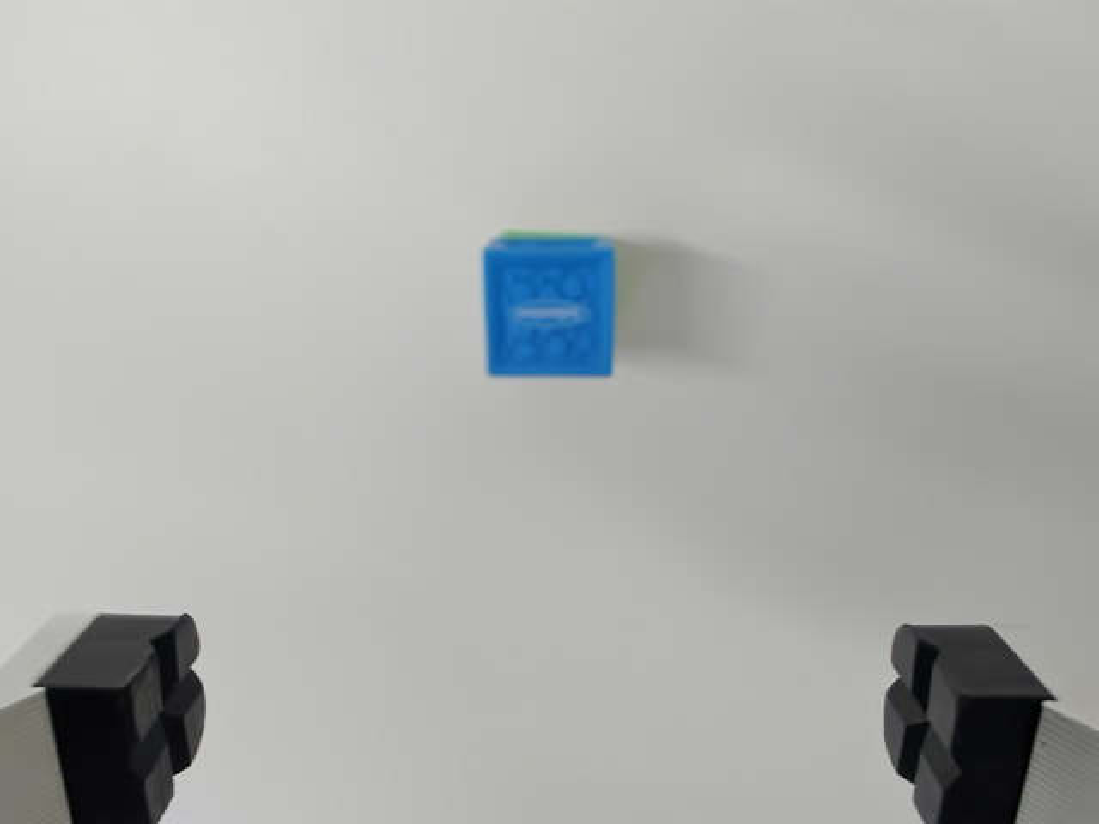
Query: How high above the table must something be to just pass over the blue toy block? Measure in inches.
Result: approximately 4.1 inches
